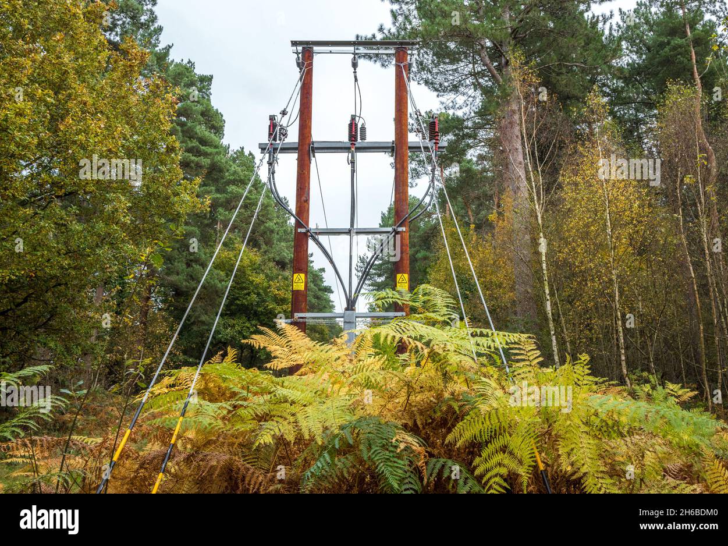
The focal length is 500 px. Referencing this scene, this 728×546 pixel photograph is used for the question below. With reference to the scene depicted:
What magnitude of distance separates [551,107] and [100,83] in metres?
11.5

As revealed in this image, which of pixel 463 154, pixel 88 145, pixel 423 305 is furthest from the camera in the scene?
pixel 463 154

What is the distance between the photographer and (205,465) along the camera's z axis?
4.87 feet

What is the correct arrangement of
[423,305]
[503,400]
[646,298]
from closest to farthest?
[503,400] < [423,305] < [646,298]

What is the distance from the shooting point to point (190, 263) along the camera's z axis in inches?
935

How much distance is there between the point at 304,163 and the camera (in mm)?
8174

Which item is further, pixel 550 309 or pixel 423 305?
pixel 550 309

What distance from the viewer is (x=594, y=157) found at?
413 inches

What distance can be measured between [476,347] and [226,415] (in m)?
1.00

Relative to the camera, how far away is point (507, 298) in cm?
1610

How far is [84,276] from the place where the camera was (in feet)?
30.8

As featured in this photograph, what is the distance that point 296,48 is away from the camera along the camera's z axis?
7.94 metres

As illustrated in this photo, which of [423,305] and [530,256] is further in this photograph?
[530,256]

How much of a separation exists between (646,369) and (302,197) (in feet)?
31.5

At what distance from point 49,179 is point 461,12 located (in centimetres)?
1182

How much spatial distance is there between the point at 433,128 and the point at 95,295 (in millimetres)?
10806

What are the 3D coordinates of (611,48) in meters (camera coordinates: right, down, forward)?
(8.16, -7.40, 16.45)

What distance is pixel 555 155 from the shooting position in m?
12.2

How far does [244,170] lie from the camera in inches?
1120

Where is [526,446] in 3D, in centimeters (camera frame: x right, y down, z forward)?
(47, 50, 145)

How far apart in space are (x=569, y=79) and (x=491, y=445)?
1704 cm

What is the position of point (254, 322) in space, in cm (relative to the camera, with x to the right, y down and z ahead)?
(-521, 236, 2385)

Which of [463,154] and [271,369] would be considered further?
[463,154]
